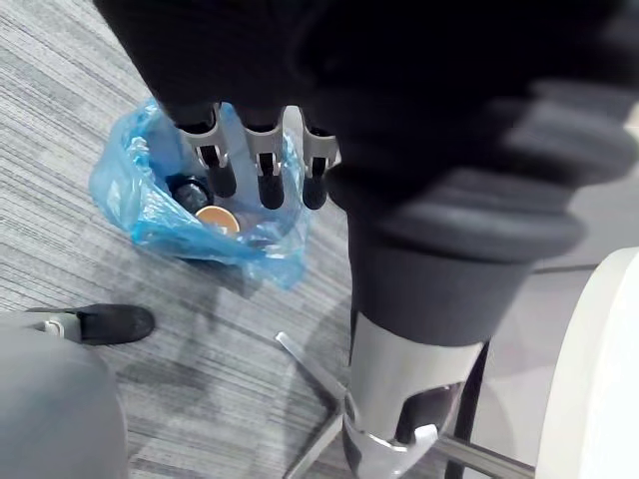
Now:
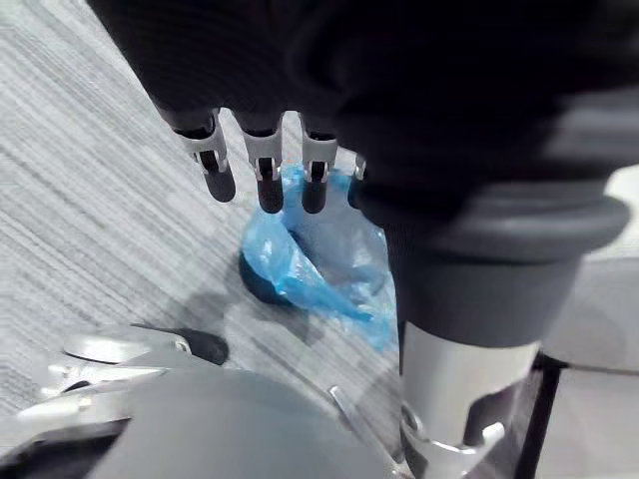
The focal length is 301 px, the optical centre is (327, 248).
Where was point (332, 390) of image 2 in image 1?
[279, 337]
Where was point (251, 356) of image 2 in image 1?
[183, 320]
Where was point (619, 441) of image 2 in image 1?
[557, 338]
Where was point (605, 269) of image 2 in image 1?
hidden
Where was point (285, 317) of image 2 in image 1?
[215, 274]
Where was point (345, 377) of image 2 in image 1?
[291, 322]
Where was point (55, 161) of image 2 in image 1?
out of view
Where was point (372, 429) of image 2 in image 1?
[327, 366]
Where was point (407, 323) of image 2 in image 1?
on the gripper
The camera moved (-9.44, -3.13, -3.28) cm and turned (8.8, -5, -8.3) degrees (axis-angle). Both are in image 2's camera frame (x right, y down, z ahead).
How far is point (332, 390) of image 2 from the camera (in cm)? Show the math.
Same point in image 1: (279, 337)
Lens distortion: small
Corrected for the turn = (279, 337) rotated by (-8.8, 5, 8.3) degrees = (287, 382)
Parallax in x = 287 - 332 = -45 px
Pixels from centre = 287 - 327 = -40 px
Depth = (focal length * move right - pixels from centre * move ahead) / parallax = (301 * (-9.44) - (-40) * (-3.28)) / (-45) = (-2841.44 - 131.2) / (-45) = -2972.64 / (-45) = 66.1 cm
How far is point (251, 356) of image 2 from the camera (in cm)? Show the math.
Same point in image 1: (183, 320)
Lens distortion: small
Corrected for the turn = (183, 320) rotated by (-8.8, 5, 8.3) degrees = (196, 347)
Parallax in x = 196 - 251 = -55 px
Pixels from centre = 196 - 327 = -131 px
Depth = (focal length * move right - pixels from centre * move ahead) / parallax = (301 * (-9.44) - (-131) * (-3.28)) / (-55) = (-2841.44 - 429.68) / (-55) = -3271.12 / (-55) = 59.5 cm
